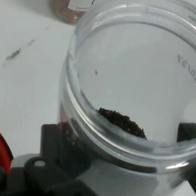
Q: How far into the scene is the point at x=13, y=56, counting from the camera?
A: about 456 mm
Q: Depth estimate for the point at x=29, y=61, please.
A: about 458 mm
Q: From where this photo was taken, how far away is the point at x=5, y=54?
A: about 454 mm
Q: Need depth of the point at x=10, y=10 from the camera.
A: about 475 mm
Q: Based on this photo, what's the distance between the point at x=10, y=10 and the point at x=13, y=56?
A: about 58 mm
